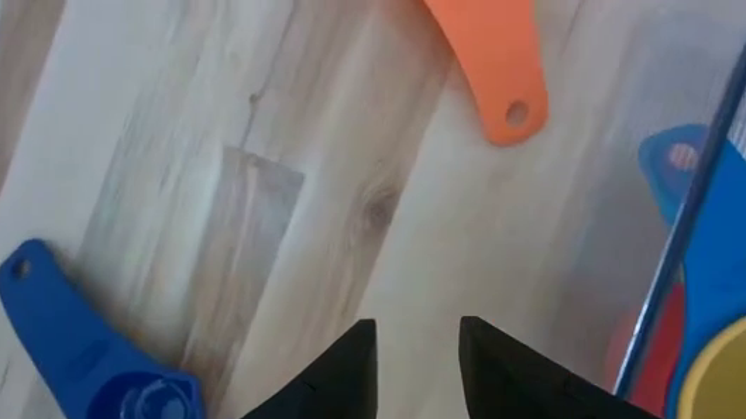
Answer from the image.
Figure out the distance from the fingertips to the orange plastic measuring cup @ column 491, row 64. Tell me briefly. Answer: 131 millimeters away.
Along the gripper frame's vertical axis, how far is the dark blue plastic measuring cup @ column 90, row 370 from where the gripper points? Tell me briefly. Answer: Shift 55 millimeters down.
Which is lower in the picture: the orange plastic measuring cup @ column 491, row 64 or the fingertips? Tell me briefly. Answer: The fingertips are lower in the picture.
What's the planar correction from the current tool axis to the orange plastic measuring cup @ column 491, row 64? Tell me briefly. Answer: Shift 37 millimeters right and 67 millimeters up.
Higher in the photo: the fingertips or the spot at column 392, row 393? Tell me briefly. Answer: The fingertips are higher in the photo.
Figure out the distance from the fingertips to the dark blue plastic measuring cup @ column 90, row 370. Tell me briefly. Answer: 158 millimeters away.
